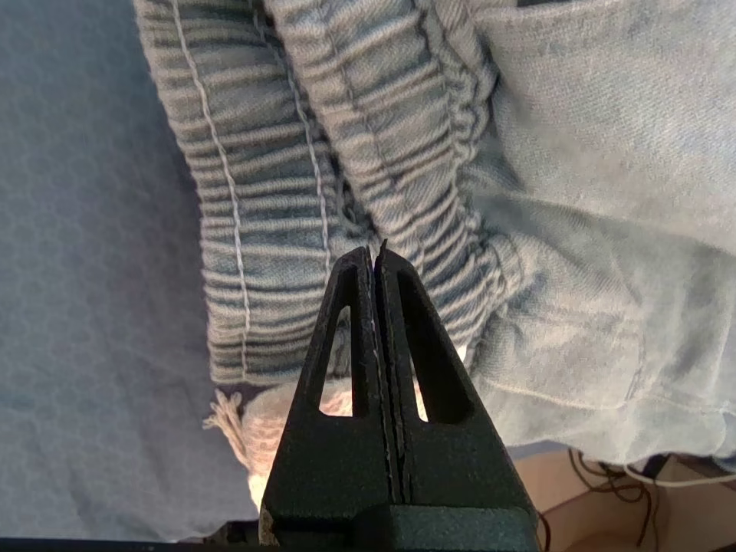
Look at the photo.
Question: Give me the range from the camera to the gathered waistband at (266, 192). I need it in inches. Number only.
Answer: 5.2

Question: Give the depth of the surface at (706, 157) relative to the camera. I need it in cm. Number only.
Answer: 13.1

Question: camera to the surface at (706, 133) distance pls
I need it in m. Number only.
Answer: 0.127

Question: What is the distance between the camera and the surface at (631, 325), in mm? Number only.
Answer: 201

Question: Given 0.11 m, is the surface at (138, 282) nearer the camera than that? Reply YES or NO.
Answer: NO.

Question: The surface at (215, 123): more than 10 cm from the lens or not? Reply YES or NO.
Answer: YES.

